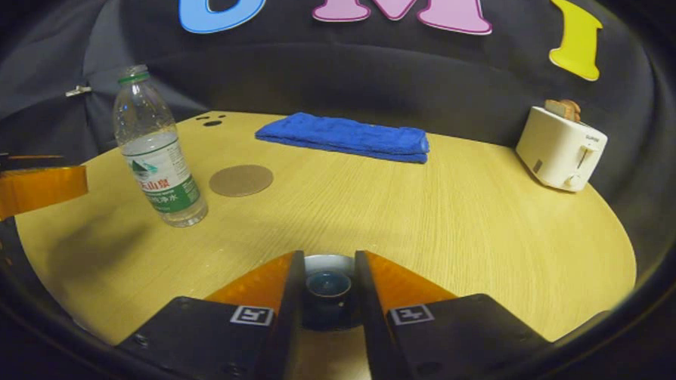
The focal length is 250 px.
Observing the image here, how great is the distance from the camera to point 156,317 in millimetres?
54

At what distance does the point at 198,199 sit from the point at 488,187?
433 millimetres

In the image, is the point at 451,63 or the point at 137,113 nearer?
the point at 137,113

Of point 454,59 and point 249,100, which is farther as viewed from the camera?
point 249,100

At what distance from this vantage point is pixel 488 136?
524 mm

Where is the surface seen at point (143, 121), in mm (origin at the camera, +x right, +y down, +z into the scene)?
(-179, -67, 160)

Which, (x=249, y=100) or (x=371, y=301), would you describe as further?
(x=249, y=100)

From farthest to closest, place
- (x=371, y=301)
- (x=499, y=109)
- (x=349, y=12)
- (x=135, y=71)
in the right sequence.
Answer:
1. (x=499, y=109)
2. (x=349, y=12)
3. (x=135, y=71)
4. (x=371, y=301)

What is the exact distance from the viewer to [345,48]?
0.45 meters

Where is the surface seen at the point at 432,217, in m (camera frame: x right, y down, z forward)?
(0.121, 0.041, 0.290)

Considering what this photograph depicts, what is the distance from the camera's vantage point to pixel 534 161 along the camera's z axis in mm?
406

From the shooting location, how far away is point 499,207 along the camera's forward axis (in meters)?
0.30

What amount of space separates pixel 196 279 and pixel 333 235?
15.7cm

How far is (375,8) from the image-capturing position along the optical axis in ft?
1.20

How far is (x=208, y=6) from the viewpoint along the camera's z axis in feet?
1.23

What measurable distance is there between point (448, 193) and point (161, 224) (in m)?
0.41

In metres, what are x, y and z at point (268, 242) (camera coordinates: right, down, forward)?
(-0.074, 0.067, 0.251)

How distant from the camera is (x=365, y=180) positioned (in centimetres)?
37.0

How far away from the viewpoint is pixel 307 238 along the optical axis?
0.26 metres

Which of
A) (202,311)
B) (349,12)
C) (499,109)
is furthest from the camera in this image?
(499,109)

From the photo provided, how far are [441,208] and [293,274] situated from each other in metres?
0.25

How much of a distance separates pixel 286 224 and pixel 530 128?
595mm

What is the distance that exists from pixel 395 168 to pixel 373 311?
0.35 meters
